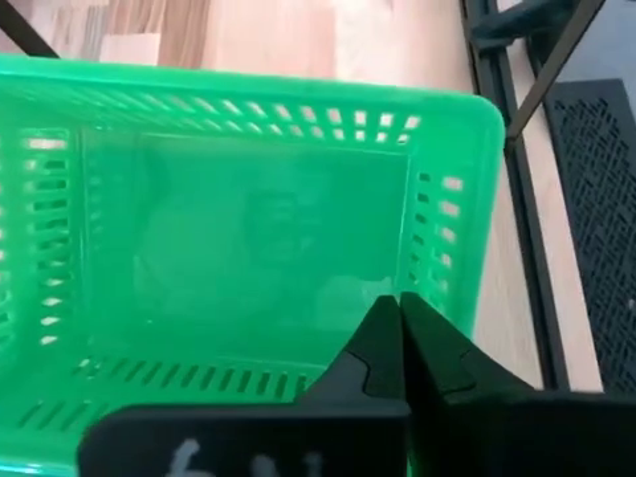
Which one is farther, camera-wise: the green basket @ (184, 239) or the point at (9, 84)?
The green basket @ (184, 239).
Along the viewing direction, how far away is the point at (296, 388)? Round it. Don't use digits.
Six inches.
How far does the camera sit from the point at (584, 41)? Round it. Don't use digits.
Fifty-one inches.
Report the depth value at the point at (599, 158). Round it. Don't use digits.
Twenty-two inches.
